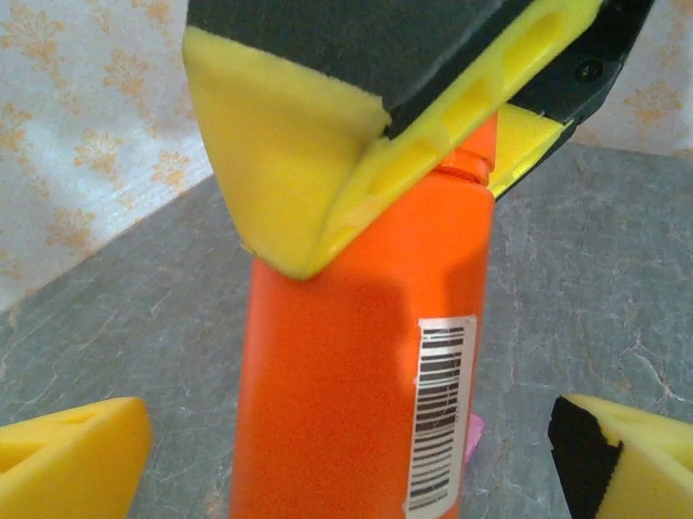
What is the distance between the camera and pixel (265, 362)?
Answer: 8.4 centimeters
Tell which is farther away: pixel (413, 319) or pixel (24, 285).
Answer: pixel (24, 285)
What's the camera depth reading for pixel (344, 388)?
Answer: 7.6 centimeters
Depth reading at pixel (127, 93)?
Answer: 49.7 centimeters
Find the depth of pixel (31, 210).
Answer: 45.0 centimeters
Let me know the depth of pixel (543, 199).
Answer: 46.4 centimeters
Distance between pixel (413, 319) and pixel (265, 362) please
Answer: 3.0 centimeters
